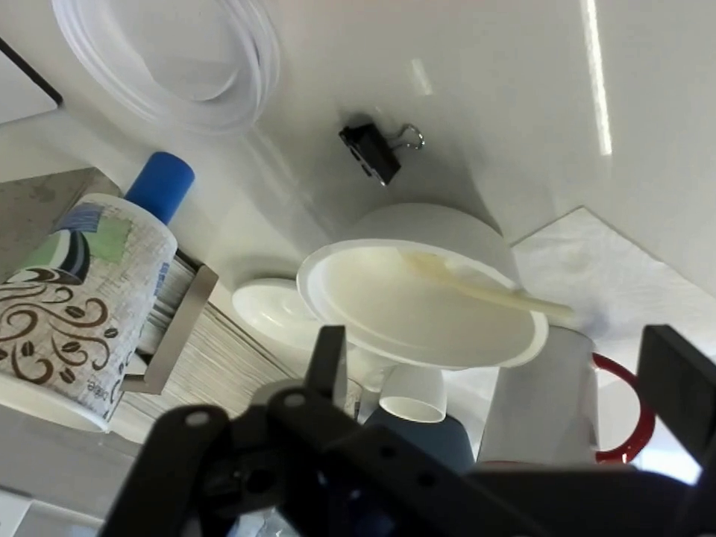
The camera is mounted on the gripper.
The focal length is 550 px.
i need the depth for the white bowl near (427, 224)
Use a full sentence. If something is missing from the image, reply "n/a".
The estimated depth of the white bowl near (427, 224) from the camera is 28.7 centimetres.
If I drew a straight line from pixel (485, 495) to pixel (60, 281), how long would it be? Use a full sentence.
The vector from pixel (485, 495) to pixel (60, 281) has a length of 26.8 centimetres.
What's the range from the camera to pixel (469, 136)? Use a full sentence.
From the lens, pixel (469, 136) is about 27.1 centimetres away.
